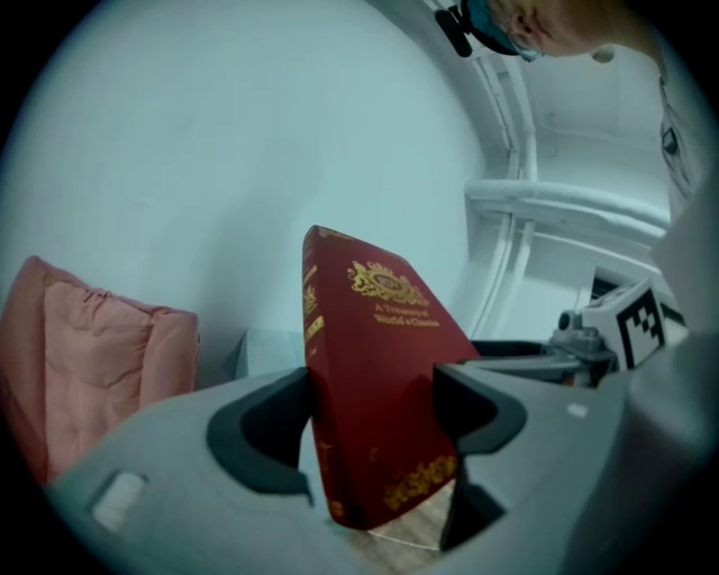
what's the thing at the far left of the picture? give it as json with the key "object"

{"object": "pink padded cushion or seat"}

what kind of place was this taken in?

it's an indoor room with plain pale walls and white pipes running along the ceiling.

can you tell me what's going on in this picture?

a gripper is holding a dark red book with gold decoration in a pale room, with a pink cushioned item on one side and part of a person's face at the top.

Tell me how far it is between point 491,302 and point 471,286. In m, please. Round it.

0.35 m

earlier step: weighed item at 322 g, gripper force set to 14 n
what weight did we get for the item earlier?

322 g

